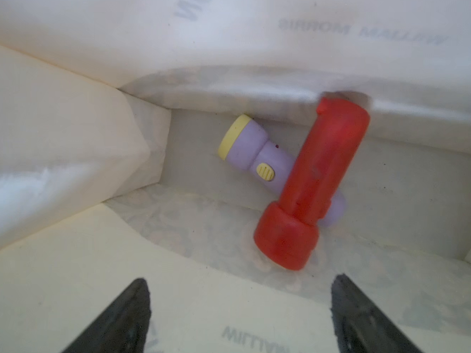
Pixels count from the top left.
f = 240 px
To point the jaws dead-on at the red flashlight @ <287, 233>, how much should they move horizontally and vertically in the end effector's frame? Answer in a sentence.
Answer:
The alignment correction needed for the red flashlight @ <287, 233> in the gripper's frame is 3.3 centimeters to the right and 3.6 centimeters down.
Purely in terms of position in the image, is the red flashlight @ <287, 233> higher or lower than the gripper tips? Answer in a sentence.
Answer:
The red flashlight @ <287, 233> is higher in the image.
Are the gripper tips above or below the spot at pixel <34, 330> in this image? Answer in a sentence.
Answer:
The gripper tips appear above the spot at pixel <34, 330> in the image.
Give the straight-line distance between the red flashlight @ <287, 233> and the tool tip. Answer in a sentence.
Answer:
The gap from the gripper tips to the red flashlight @ <287, 233> is around 8.3 centimeters.
